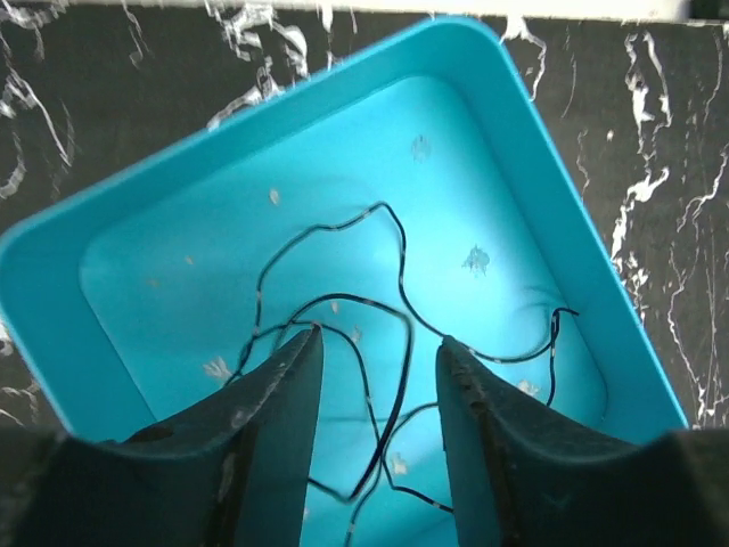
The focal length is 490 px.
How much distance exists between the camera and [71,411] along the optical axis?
0.159m

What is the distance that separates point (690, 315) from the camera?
0.747ft

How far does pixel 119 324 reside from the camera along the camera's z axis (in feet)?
0.693

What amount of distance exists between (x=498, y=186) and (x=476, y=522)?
165 millimetres

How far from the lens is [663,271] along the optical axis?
0.743 feet

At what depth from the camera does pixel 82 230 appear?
0.188 meters

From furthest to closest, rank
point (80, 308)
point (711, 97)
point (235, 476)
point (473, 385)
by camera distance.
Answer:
point (711, 97)
point (80, 308)
point (473, 385)
point (235, 476)

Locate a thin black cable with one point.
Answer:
(407, 356)

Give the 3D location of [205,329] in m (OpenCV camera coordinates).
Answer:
(-0.068, 0.024, 0.213)

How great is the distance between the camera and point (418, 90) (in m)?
0.214

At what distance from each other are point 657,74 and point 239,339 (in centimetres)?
22.6

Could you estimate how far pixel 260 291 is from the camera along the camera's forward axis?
214mm

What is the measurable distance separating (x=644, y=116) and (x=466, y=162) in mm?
89

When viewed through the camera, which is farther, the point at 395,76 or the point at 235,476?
the point at 395,76

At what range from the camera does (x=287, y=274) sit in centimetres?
21.4

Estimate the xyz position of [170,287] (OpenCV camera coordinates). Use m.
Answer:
(-0.082, 0.006, 0.212)

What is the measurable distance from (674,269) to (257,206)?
0.195 metres

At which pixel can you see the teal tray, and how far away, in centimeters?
[547, 148], 16.3 centimeters

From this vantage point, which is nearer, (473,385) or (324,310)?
(473,385)
